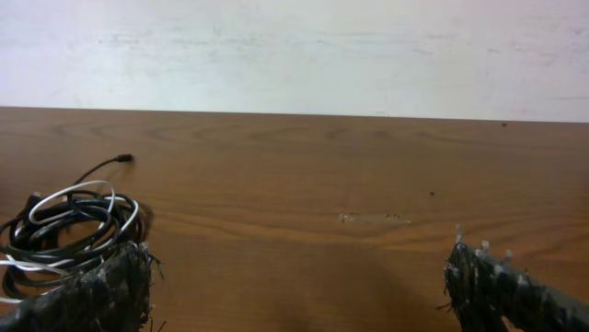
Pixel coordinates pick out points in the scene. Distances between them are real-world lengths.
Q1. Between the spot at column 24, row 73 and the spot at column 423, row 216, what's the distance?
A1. 80.7 cm

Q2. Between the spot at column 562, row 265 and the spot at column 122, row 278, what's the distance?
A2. 38.3 cm

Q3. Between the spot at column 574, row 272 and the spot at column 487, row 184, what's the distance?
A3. 14.0 cm

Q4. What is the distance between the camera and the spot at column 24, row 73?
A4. 62.1 cm

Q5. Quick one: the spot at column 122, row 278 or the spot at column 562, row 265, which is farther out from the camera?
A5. the spot at column 562, row 265

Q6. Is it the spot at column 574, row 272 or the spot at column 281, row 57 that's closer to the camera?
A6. the spot at column 574, row 272

